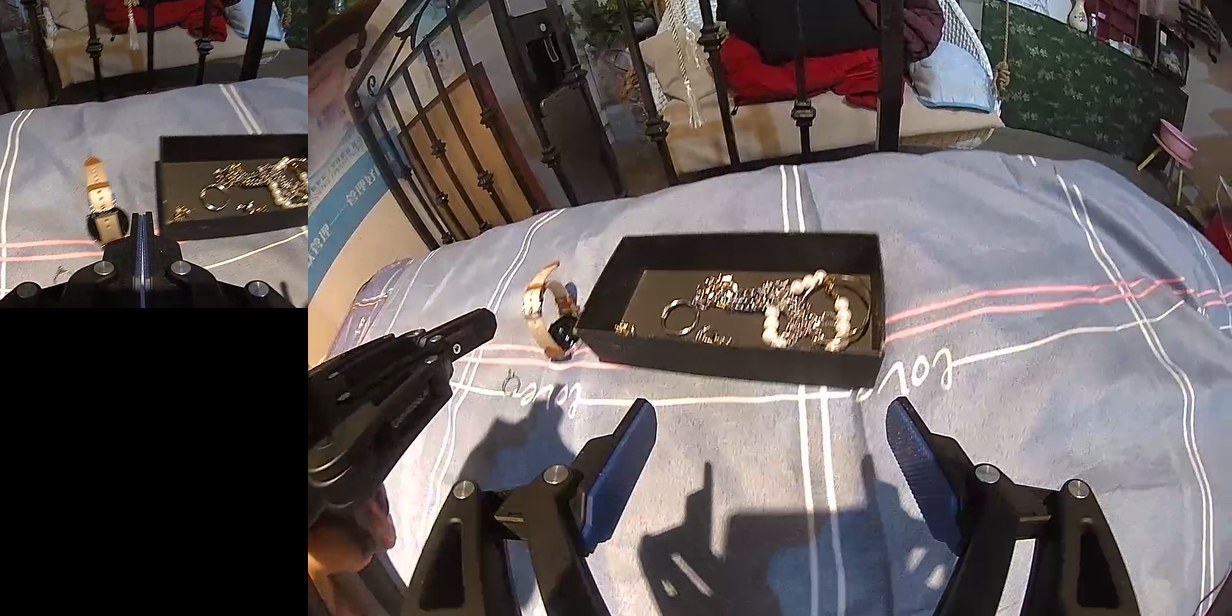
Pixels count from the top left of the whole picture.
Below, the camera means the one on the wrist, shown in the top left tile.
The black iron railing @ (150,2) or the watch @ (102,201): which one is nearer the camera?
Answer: watch
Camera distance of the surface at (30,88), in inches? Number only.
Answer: 49.4
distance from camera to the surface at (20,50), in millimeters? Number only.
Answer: 1424
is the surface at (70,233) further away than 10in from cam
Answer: no
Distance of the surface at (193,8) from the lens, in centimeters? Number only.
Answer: 91.6
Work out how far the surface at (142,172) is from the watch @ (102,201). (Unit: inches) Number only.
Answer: 3.4
